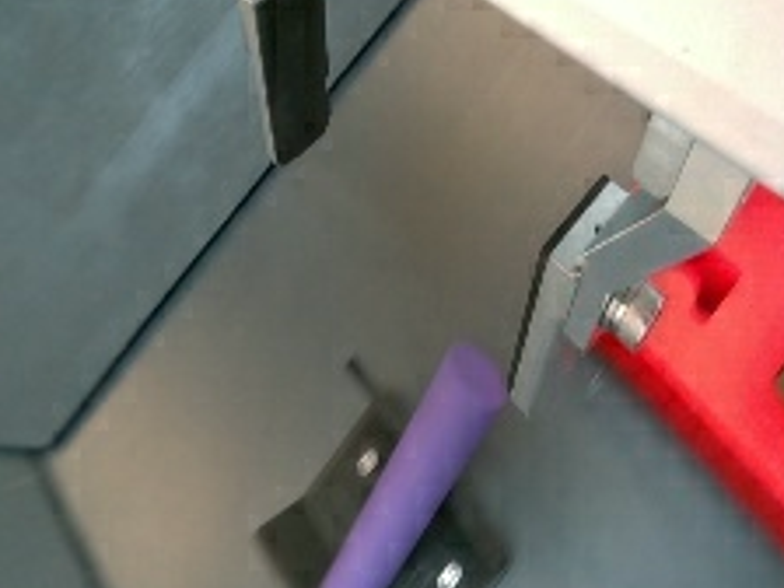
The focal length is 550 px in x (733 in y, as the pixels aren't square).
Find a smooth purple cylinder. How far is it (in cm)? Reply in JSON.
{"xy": [467, 390], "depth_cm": 24.8}
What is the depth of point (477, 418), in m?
0.251
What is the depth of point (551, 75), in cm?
40.4
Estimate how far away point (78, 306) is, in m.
0.415
